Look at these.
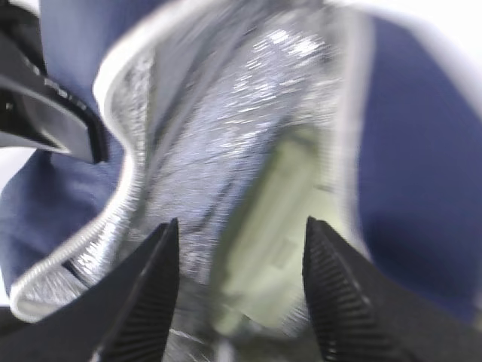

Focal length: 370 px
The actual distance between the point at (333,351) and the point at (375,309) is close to 3 cm.
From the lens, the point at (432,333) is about 6 cm away.
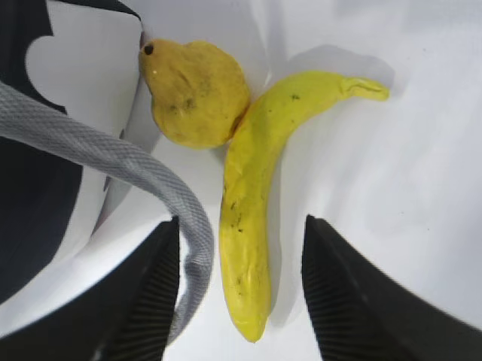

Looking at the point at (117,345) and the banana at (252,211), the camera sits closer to the point at (117,345).
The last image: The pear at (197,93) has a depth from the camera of 23 cm.
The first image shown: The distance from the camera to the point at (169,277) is 11 cm.
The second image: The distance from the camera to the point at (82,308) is 7 cm.
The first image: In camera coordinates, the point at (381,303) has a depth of 7 cm.
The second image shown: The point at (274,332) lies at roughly 28 cm from the camera.
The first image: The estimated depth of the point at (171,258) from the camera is 11 cm.
